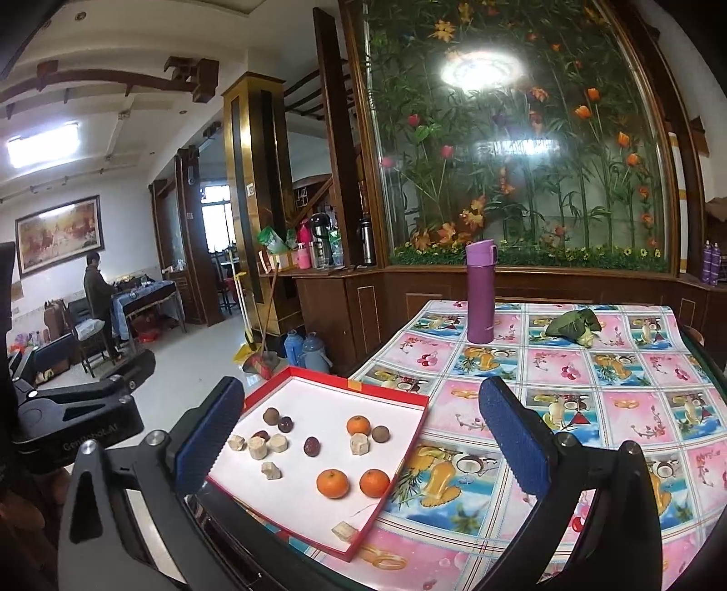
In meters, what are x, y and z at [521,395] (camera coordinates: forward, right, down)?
(0.378, 0.259, 0.154)

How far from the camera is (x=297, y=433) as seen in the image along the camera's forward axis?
0.360 m

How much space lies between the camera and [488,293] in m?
0.544

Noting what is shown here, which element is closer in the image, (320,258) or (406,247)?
(406,247)

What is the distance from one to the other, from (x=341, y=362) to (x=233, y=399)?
1852 mm

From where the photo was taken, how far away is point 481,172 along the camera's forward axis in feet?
4.166

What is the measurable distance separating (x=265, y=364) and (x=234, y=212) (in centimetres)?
134.3

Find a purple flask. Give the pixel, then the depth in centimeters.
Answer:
(480, 292), 54.7 centimeters

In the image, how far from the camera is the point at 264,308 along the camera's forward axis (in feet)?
7.470

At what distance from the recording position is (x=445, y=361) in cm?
53.5

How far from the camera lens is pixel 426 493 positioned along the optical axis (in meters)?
0.252

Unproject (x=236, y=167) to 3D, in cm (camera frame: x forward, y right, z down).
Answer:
(207.0, -107.7, -115.3)

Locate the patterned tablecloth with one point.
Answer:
[613,409]

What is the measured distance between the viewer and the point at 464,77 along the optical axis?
1.109 m

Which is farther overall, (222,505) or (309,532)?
(222,505)

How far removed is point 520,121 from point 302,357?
193.0cm

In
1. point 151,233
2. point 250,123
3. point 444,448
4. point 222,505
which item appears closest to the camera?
point 222,505

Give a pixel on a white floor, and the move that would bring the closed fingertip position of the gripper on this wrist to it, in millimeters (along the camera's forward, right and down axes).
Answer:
(195,356), offset (2409, -1733, 557)

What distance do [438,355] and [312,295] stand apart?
1394 millimetres

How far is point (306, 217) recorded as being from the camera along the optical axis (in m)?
2.262
